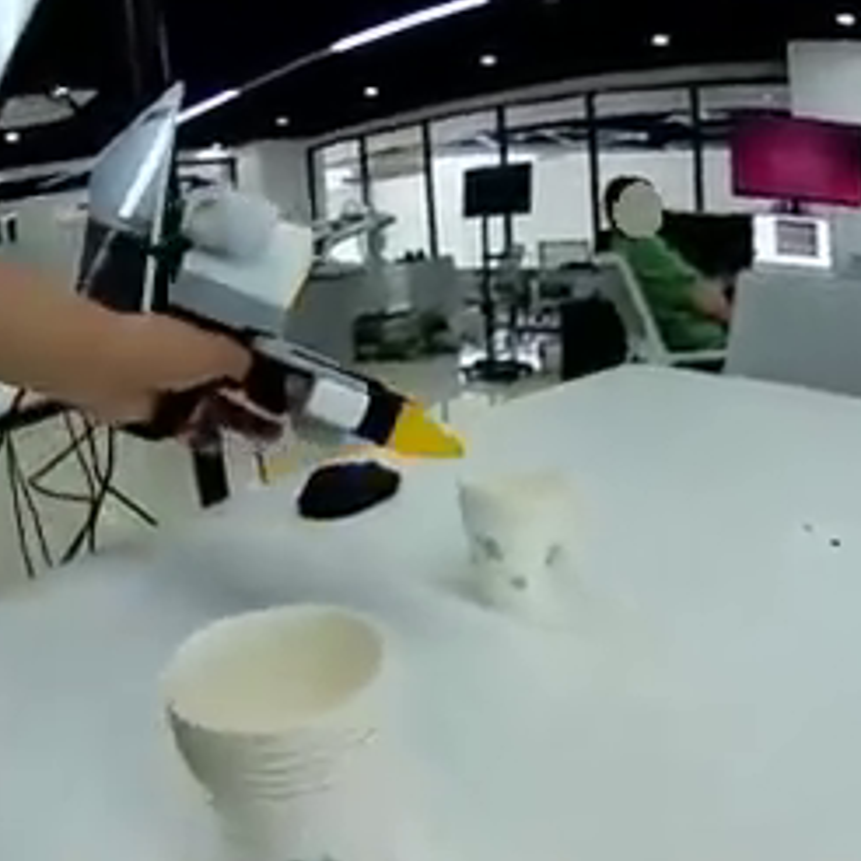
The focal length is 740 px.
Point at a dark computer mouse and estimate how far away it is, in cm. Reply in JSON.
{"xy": [344, 488], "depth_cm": 65.7}
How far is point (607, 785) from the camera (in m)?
0.311
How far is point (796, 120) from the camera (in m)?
2.188
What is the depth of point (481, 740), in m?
0.351
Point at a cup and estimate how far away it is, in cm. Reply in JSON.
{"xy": [516, 516], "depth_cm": 43.0}
